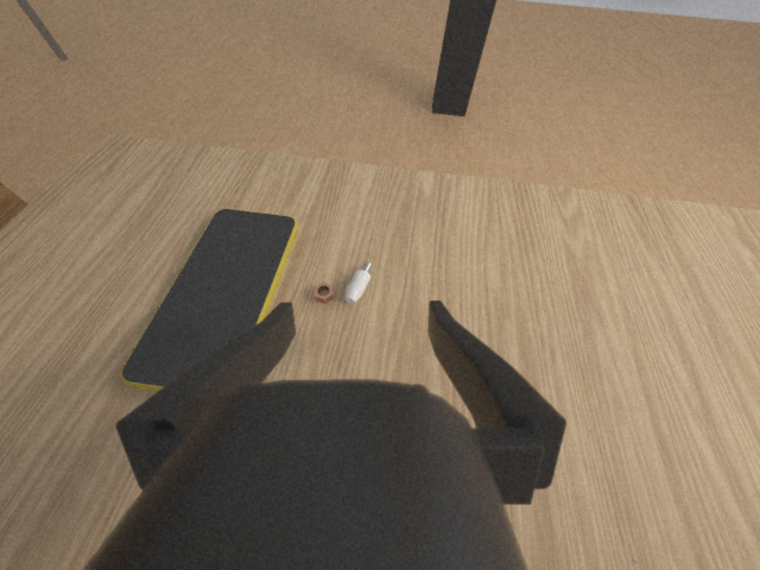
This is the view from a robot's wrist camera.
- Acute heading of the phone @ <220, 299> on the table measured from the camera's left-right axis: 82°
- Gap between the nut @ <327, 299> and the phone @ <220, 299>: 2.8cm
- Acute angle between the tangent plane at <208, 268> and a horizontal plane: 0°
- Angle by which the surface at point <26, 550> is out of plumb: 90°
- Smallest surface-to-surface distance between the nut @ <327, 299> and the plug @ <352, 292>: 0.9cm
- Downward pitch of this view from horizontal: 58°
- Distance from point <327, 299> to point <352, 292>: 1.9cm
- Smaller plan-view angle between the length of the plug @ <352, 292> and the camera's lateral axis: 69°
